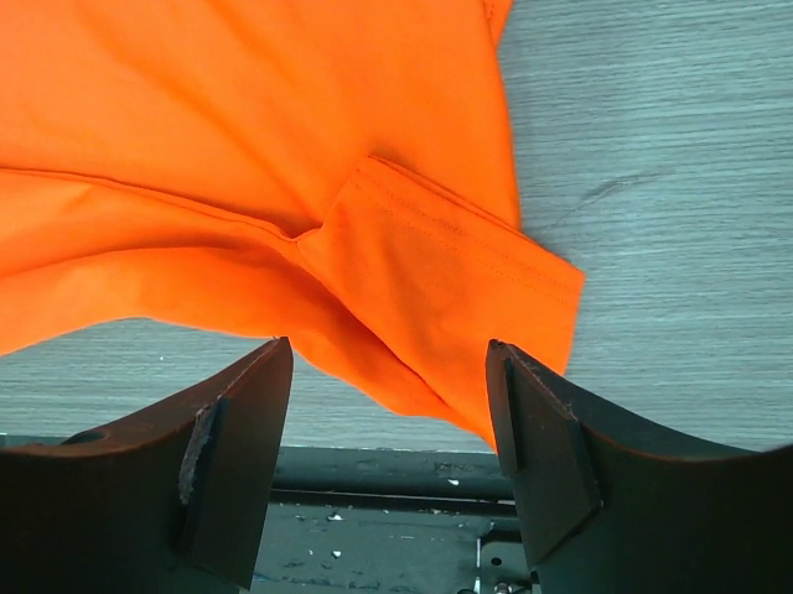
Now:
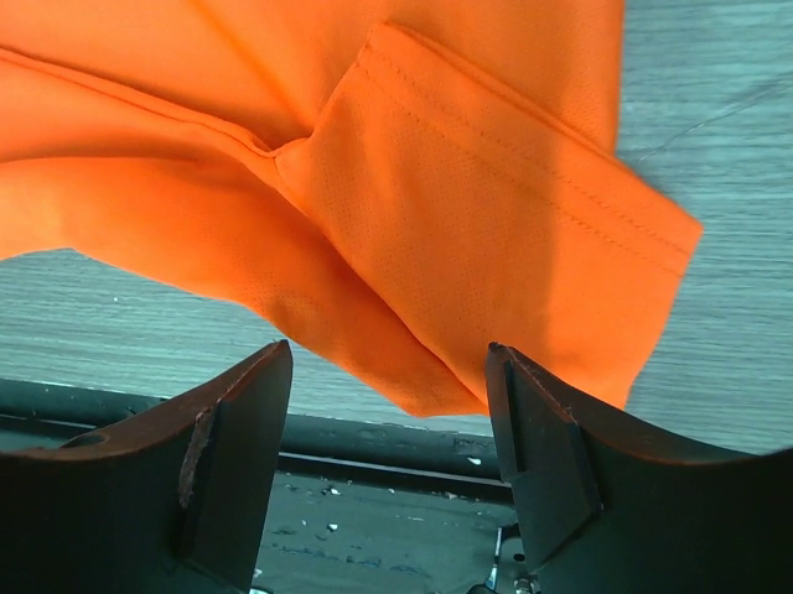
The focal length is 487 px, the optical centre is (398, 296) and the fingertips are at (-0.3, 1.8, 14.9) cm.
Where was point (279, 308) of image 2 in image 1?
[301, 343]
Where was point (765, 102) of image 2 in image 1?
[612, 194]
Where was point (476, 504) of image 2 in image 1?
[457, 517]
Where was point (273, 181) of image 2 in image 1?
[295, 258]
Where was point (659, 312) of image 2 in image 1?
[565, 334]
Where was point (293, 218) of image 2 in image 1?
[309, 283]
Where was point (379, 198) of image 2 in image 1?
[371, 266]
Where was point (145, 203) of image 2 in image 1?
[204, 277]
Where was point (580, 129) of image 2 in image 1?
[498, 215]
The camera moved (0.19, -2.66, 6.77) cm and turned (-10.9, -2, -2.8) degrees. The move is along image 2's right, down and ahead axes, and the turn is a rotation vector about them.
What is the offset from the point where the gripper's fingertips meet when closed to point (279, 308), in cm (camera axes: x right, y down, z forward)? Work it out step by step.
Match in image 1: (301, 343)
Lens distortion: small
Corrected for the turn = (301, 343) rotated by (10.9, 2, 2.8) degrees = (319, 246)
Parallax in y = 246 - 308 = -62 px
Pixels from centre = 246 - 296 = -50 px
Depth = (focal length × move down - pixels from centre × move ahead) / parallax = (487 × (-2.66) - (-50) × 6.77) / (-62) = (-1295.42 - (-338.5)) / (-62) = -956.92 / (-62) = 15.4 cm
Right of the camera = (x - centre x) × depth / focal length = (279 - 398) × 15.4 / 487 = -3.8 cm
Down from the camera = (y - centre y) × depth / focal length = (308 - 296) × 15.4 / 487 = 0.4 cm
Offset = (right, down, depth) - fingertips = (-3.8, 0.4, 15.4) - (-0.3, 1.8, 14.9) = (-3.5, -1.4, 0.5) cm
Between the fingers? maybe
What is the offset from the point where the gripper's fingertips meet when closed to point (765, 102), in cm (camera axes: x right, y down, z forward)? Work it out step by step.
Match in image 1: (612, 194)
Lens distortion: small
Corrected for the turn = (612, 194) rotated by (10.9, 2, 2.8) degrees = (654, 102)
Parallax in x = 654 - 765 = -111 px
Pixels from centre = 654 - 398 = 256 px
Depth = (focal length × move right - pixels from centre × move ahead) / parallax = (487 × 0.19 - 256 × 6.77) / (-111) = (92.53 - 1733.12) / (-111) = -1640.59 / (-111) = 14.8 cm
Right of the camera ≈ 11.3 cm
Down from the camera ≈ -6.0 cm
Offset = (right, down, depth) - fingertips = (11.3, -6.0, 14.8) - (-0.3, 1.8, 14.9) = (11.6, -7.8, -0.1) cm
Between the fingers? no
